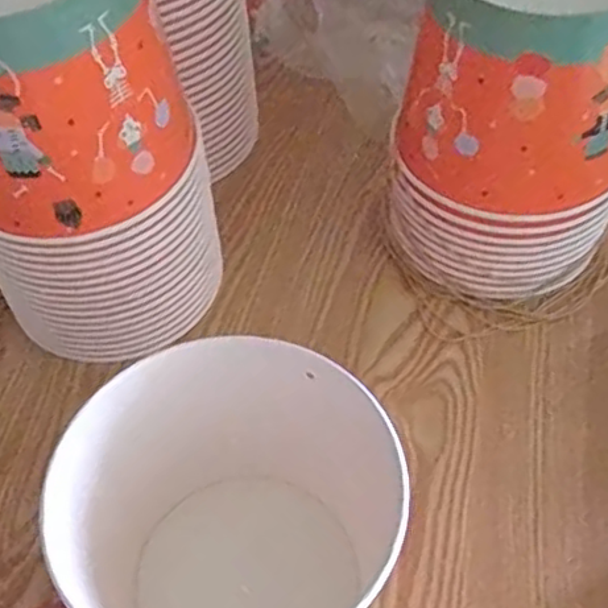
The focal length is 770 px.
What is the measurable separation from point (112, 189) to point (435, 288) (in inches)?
10.09

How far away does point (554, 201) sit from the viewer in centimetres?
50.5

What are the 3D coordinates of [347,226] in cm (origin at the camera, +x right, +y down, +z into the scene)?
(3.4, -6.2, 62.6)

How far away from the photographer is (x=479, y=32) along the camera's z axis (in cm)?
44.2

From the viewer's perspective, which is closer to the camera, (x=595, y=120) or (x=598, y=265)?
(x=595, y=120)

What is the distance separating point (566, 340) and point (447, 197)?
13.2cm

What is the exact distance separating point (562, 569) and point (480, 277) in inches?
8.24

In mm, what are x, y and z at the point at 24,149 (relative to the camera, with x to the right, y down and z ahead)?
(-148, -81, 405)

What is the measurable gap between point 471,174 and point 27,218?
27.5cm

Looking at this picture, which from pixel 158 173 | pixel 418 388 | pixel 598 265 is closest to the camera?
pixel 158 173

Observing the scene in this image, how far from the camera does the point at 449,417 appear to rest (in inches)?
20.28

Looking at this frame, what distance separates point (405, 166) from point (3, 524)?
1.171 feet

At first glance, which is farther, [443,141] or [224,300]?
[224,300]

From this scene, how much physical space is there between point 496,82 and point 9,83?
0.872 feet

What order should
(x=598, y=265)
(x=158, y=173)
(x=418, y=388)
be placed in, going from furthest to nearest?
(x=598, y=265) > (x=418, y=388) > (x=158, y=173)

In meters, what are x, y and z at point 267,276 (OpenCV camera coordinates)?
(-0.029, -0.021, 0.595)

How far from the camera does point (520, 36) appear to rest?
17.06 inches

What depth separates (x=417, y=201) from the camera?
545 mm

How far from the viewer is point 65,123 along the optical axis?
1.313ft

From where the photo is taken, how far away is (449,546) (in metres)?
0.46

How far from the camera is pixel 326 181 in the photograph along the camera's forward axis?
656 millimetres

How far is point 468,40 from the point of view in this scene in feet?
1.47

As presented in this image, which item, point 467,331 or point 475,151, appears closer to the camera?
point 475,151
